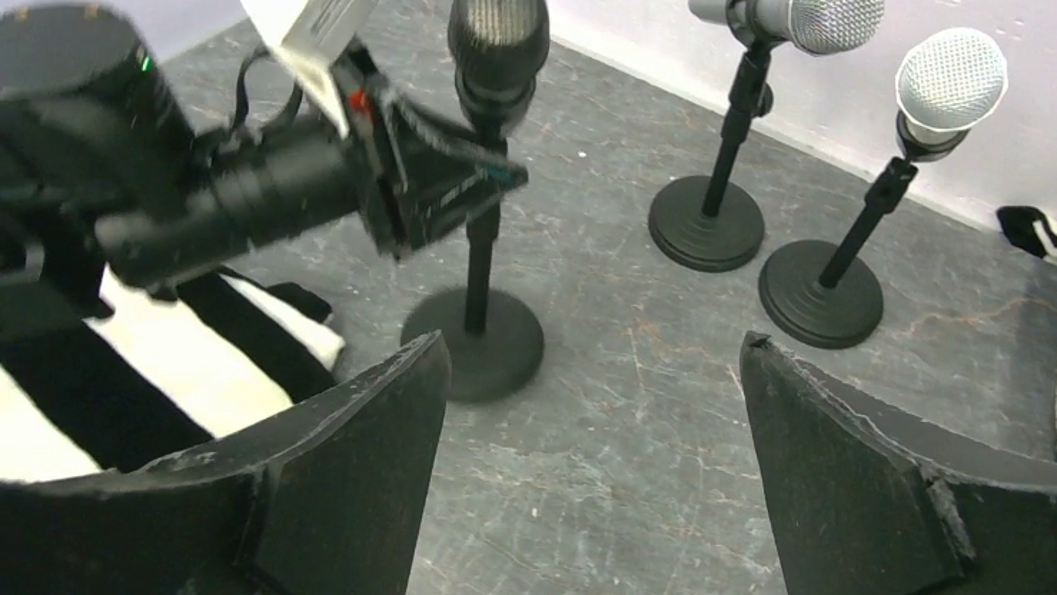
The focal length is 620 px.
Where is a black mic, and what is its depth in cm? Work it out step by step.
Location: (499, 10)
Endpoints: (449, 50), (548, 50)
Size in pixels = 548 - 449 = 99 px
Real size: about 4.1 cm
Depth = focal length * real size / size in pixels = 620 * 4.1 / 99 = 25.7 cm
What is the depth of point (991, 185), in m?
0.63
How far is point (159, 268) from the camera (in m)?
0.27
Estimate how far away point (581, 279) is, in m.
0.56
